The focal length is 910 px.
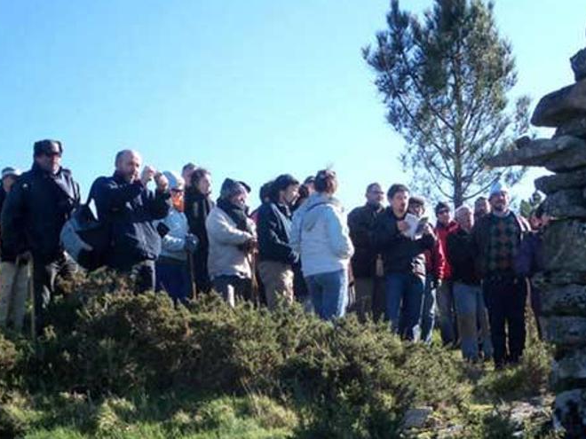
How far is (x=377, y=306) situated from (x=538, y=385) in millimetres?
2843

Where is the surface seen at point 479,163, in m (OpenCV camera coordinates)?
(5.09, -1.53, 24.65)

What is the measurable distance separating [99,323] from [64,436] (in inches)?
66.9

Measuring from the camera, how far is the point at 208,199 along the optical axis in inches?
419

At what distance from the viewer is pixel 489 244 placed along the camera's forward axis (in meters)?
9.85

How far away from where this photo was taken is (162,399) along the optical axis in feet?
24.8

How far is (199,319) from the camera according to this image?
26.8ft

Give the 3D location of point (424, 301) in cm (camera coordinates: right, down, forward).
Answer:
(159, 100, 1087)

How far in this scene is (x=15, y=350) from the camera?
313 inches

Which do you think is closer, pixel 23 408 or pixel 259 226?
pixel 23 408

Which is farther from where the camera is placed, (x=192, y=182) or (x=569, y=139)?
(x=192, y=182)

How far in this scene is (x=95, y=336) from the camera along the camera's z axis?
8.20m

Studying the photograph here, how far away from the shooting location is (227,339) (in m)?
7.97

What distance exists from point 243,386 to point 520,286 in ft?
12.0

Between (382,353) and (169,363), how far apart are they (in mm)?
1890

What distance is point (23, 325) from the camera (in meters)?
8.93

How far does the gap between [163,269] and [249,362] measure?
9.32 ft

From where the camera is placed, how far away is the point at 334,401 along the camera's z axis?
7290 mm

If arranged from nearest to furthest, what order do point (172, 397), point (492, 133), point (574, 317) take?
point (574, 317) < point (172, 397) < point (492, 133)

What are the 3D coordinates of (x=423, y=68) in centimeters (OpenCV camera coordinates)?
(363, -421, 2516)

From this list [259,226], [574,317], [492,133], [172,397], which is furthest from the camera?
[492,133]

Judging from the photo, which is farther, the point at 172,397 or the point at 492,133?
the point at 492,133

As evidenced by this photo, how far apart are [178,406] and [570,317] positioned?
317 centimetres
